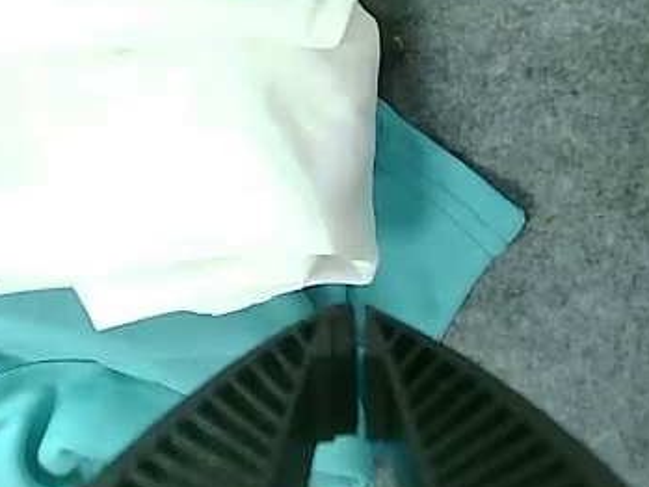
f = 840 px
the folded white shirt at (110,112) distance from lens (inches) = 8.7
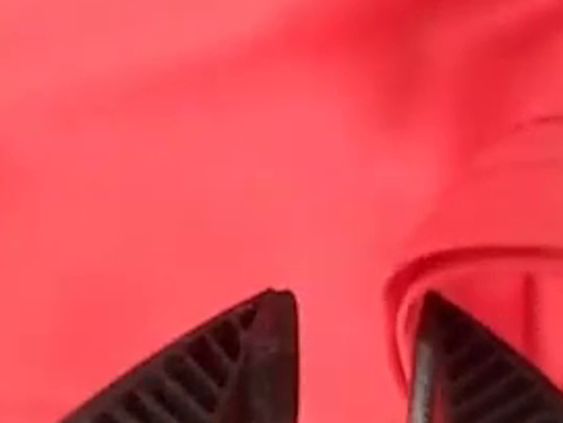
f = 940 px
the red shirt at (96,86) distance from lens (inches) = 6.3
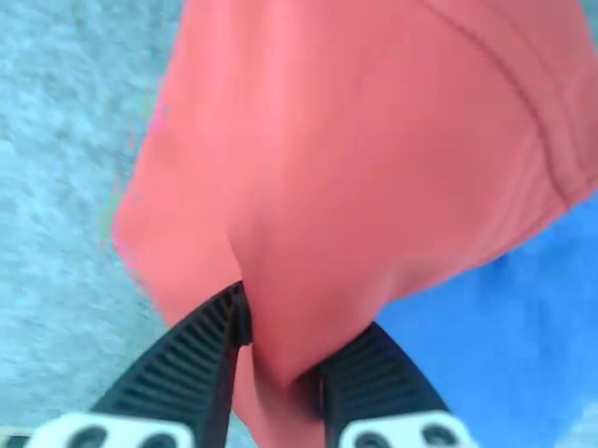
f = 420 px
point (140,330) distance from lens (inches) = 9.2
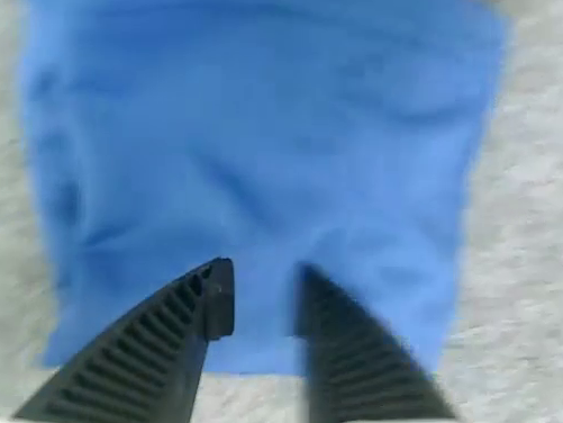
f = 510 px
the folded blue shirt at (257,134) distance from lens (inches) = 7.3
